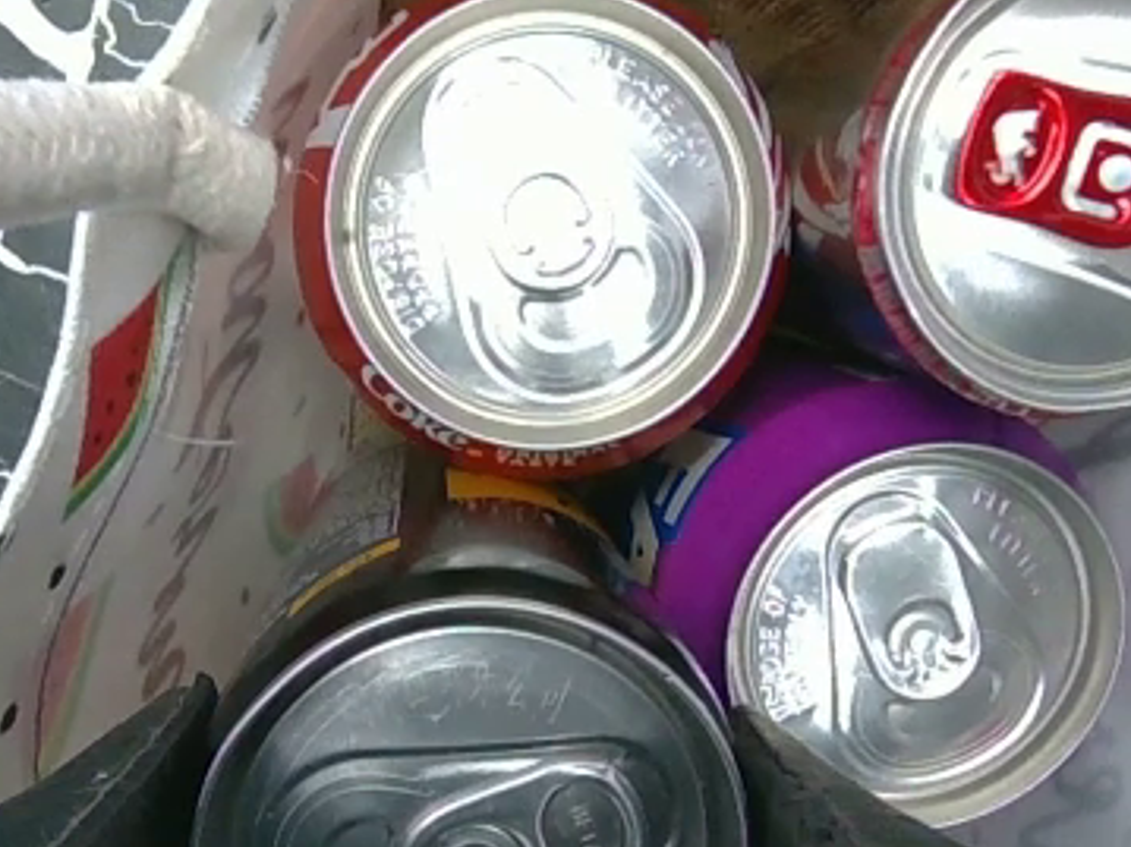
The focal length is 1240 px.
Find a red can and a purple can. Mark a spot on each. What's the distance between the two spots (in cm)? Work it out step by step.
Red can: pixel (546, 193), depth ≈ 14.7 cm
Purple can: pixel (924, 631), depth ≈ 16.3 cm
Gap across the image ≈ 7.3 cm
Depth gap = 16.3 - 14.7 = 1.6 cm
Distance = √(gap across the image² + depth gap²) = √(7.3² + 1.6²) = 7.5 cm
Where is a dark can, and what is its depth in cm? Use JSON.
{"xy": [461, 785], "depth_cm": 11.6}
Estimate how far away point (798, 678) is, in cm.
16.4
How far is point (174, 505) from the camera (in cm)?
16.4
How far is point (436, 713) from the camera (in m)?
0.12
